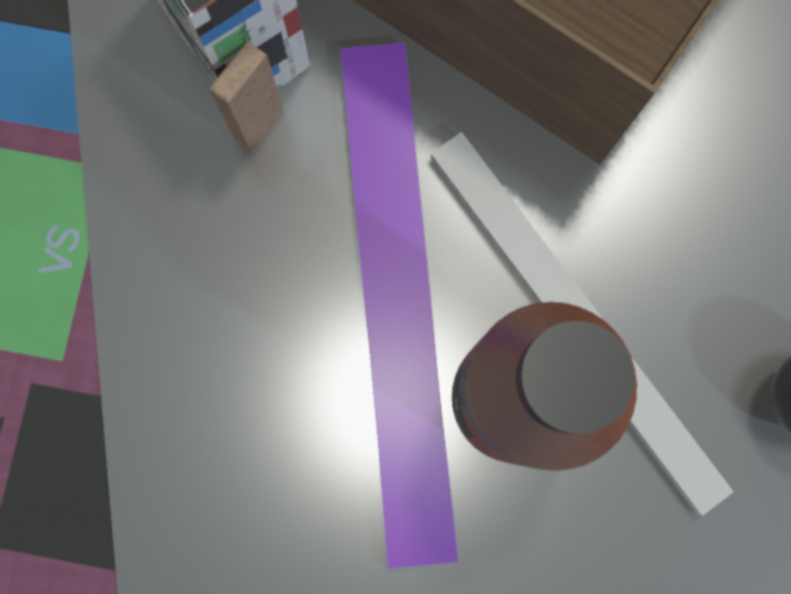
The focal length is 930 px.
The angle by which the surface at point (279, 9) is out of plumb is 0 deg.
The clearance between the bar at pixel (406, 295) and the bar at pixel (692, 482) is 0.6 cm.
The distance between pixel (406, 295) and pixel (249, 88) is 10.0 cm.
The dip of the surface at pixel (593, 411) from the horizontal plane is 0 deg.
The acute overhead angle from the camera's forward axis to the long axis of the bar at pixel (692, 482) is 38 deg.
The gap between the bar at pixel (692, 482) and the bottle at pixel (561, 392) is 0.5 cm.
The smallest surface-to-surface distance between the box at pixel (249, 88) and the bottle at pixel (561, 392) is 12.2 cm.
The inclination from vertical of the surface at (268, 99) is 0 deg.
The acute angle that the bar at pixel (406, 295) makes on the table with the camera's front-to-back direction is 8 deg.
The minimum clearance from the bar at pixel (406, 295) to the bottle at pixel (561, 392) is 0.4 cm.
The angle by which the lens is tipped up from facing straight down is 9 deg.
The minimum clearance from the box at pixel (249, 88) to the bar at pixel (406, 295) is 2.6 cm.
